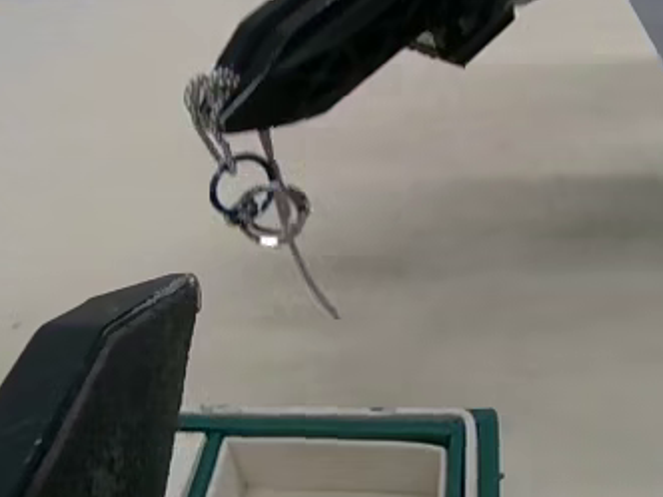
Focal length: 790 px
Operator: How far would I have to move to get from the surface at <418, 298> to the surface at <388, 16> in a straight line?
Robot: approx. 121 millimeters
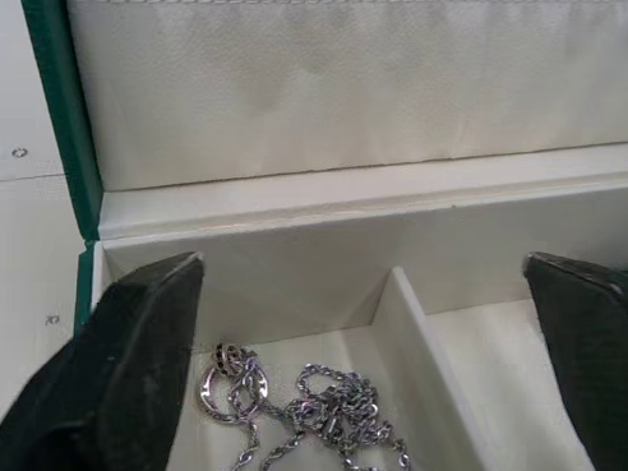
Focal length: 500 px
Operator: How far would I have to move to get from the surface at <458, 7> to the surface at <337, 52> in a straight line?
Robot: approx. 36 millimeters
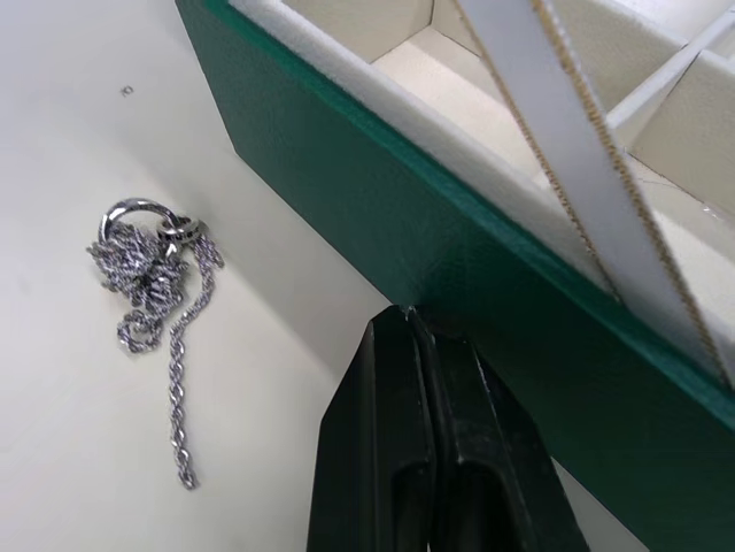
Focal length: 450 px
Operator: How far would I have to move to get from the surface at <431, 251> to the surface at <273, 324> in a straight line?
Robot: approx. 56 millimeters
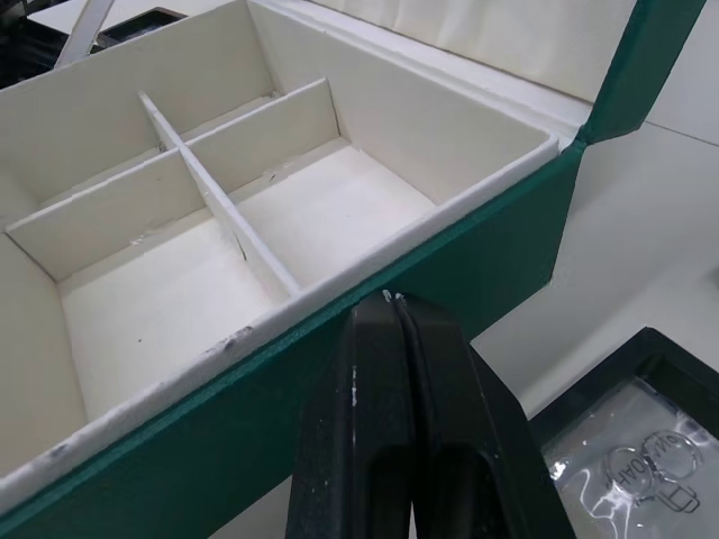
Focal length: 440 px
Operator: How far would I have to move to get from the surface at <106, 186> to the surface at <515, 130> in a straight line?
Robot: approx. 179 millimeters
